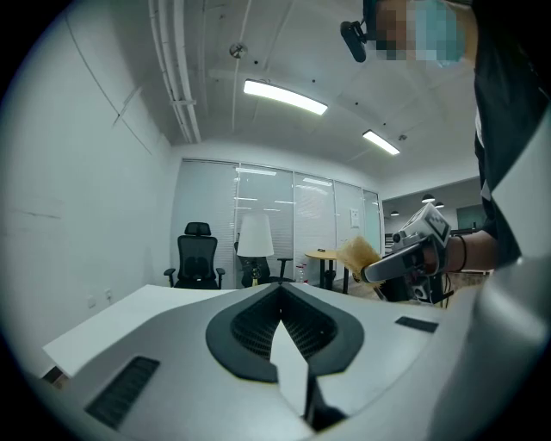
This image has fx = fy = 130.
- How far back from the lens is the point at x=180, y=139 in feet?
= 6.6
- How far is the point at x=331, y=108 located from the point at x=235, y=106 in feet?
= 6.5
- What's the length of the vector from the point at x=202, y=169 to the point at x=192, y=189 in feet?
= 1.4
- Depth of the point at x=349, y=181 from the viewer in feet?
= 10.6
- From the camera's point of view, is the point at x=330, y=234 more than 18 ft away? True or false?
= false
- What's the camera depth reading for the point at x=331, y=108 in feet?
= 6.8
